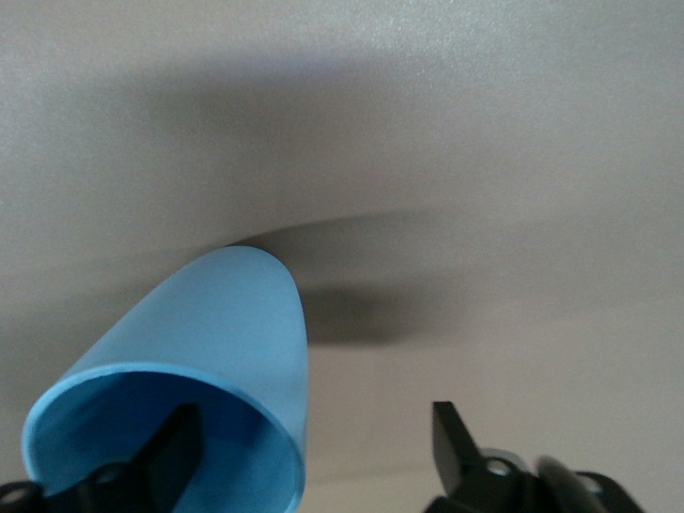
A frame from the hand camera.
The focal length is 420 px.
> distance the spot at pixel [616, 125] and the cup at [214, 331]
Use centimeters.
18.3 centimeters
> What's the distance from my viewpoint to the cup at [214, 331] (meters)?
0.126 meters
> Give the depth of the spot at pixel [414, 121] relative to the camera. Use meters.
0.176 meters
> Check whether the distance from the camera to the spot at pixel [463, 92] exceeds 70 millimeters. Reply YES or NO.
YES
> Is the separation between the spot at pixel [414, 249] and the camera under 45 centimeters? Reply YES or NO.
YES
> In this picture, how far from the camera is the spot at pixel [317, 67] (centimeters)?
16.7 centimeters
